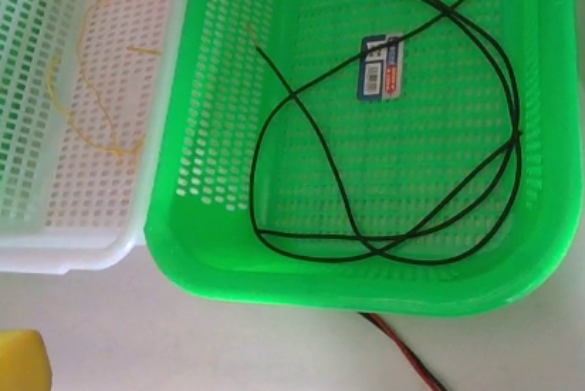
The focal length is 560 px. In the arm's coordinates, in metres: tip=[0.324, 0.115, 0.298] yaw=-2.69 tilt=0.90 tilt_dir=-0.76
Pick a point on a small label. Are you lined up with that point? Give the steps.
Small label: pixel (381, 66)
Where the gripper would land if lowered vertically: (513, 365)
Offset right in the image ≈ -0.071 m
Offset up in the image ≈ 0.217 m
Image right, in the arm's axes = (cos(yaw), sin(yaw)) = (cos(-2.69), sin(-2.69)) = (-0.900, -0.436)
Image up, in the arm's axes = (-sin(yaw), cos(yaw)) = (0.436, -0.900)
Move = offset right × image right + offset up × image up = -0.071 × (-0.900, -0.436) + 0.217 × (0.436, -0.900) = (0.159, -0.164) m
Goal = tip + move = (0.324, 0.115) + (0.159, -0.164) = (0.483, -0.049) m
Distance to move = √(0.159² + (-0.164)²) = 0.228 m
Lined up (within 0.02 m)? 0.228 ≥ 0.02, so no
